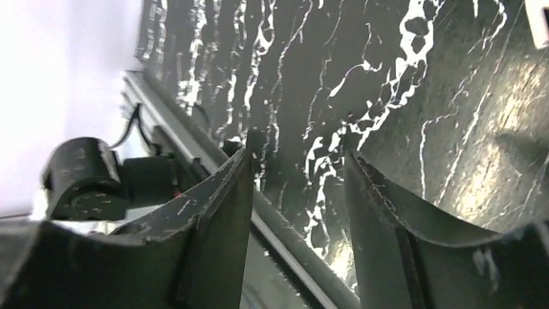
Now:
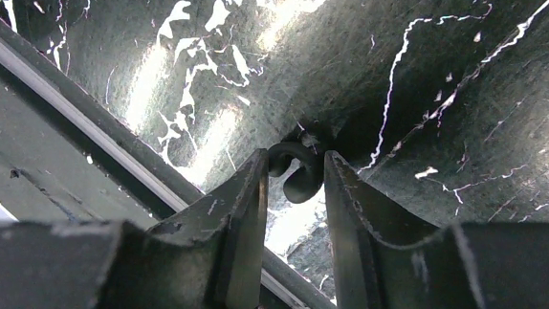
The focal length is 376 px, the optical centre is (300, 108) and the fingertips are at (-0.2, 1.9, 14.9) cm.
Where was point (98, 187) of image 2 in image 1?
[268, 275]
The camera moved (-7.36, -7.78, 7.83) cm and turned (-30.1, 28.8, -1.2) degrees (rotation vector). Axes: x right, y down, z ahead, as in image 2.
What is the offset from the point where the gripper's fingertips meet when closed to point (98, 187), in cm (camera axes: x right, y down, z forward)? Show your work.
Same point in image 1: (268, 275)
Lens distortion: small
Without the rotation = (268, 275) rotated by (30.1, -28.8, 1.2) degrees = (57, 71)
Disparity in y = 71 - 187 = -116 px
Pixels from centre = 71 - 108 = -37 px
Depth = (focal length · move down - pixels from centre · move ahead) / disparity = (376 · (-7.78) - (-37) · 7.83) / (-116) = (-2925.28 - (-289.71)) / (-116) = -2635.57 / (-116) = 22.7 cm
Right of the camera ≈ -12.3 cm
Down from the camera ≈ 4.8 cm
Offset = (right, down, depth) - fingertips = (-12.3, 4.8, 22.7) - (-0.2, 1.9, 14.9) = (-12.1, 2.9, 7.8) cm
Is that point where the fingertips would close? no
